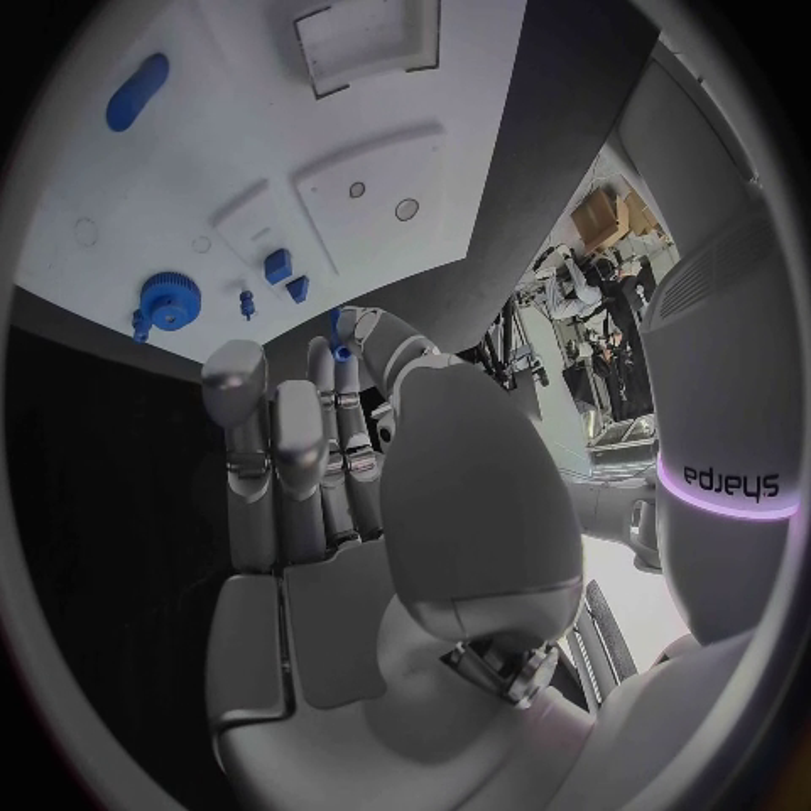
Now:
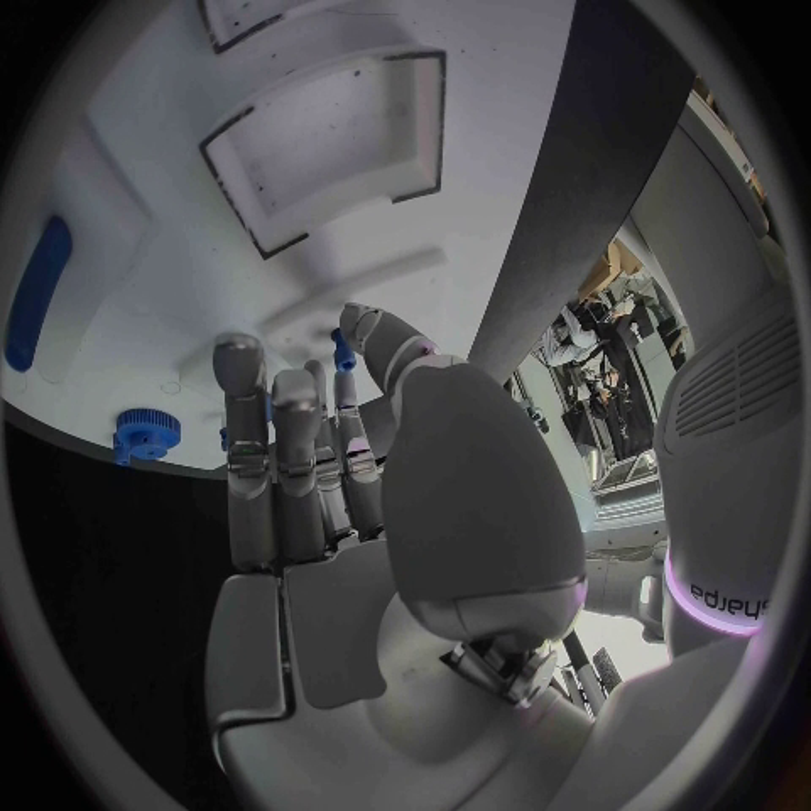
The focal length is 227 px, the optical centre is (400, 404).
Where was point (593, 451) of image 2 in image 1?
[592, 410]
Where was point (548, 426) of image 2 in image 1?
[548, 380]
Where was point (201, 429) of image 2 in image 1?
[221, 304]
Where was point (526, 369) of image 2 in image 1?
[528, 317]
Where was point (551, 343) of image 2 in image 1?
[555, 296]
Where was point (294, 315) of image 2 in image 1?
[323, 165]
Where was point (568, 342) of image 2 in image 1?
[572, 296]
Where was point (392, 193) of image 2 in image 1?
[406, 66]
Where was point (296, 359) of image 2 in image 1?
[318, 213]
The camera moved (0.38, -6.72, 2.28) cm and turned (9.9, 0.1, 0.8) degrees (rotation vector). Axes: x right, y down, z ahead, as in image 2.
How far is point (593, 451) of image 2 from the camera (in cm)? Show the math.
In image 1: (592, 410)
Lens distortion: too large to triangulate
Depth by eye ≈ 231.0 cm
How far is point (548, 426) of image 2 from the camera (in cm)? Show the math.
In image 1: (548, 380)
Lens distortion: too large to triangulate
Depth by eye ≈ 267.1 cm
